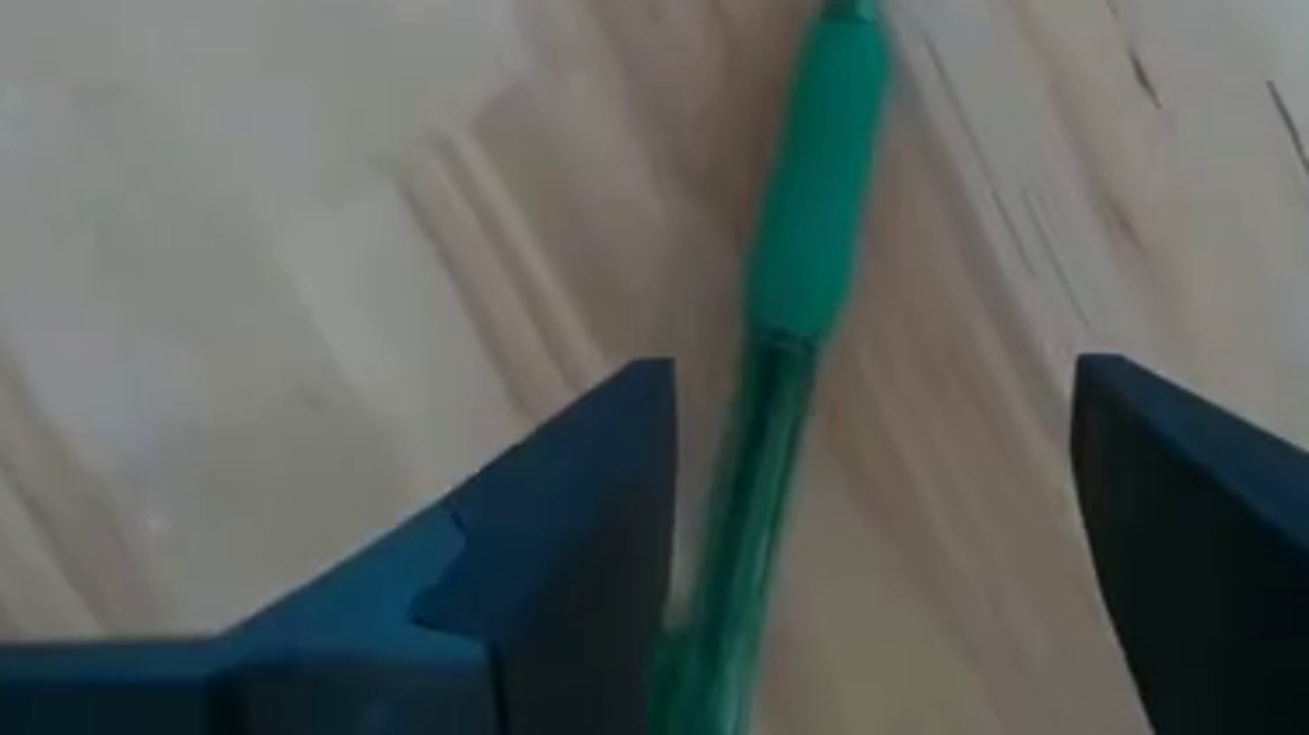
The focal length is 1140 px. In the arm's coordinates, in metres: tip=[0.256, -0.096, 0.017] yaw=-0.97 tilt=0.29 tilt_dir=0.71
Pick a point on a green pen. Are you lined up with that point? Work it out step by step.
Green pen: at (803, 260)
Spot straight below the gripper: (876, 348)
Error right in the picture: about -0.008 m
Error up in the picture: about 0.011 m
Picture right, in the arm's axes = (cos(yaw), sin(yaw)) = (cos(-0.97), sin(-0.97)) = (0.565, -0.825)
Picture up, in the arm's axes = (-sin(yaw), cos(yaw)) = (0.825, 0.565)
Move = error right * picture right + error up * picture up = -0.008 * (0.565, -0.825) + 0.011 * (0.825, 0.565) = (0.005, 0.013) m
Goal = tip + move = (0.256, -0.096) + (0.005, 0.013) = (0.261, -0.083) m
Distance to move = sqrt(0.005^2 + 0.013^2) = 0.014 m
Lined up (within 0.02 m)? 0.014 < 0.02, so yes
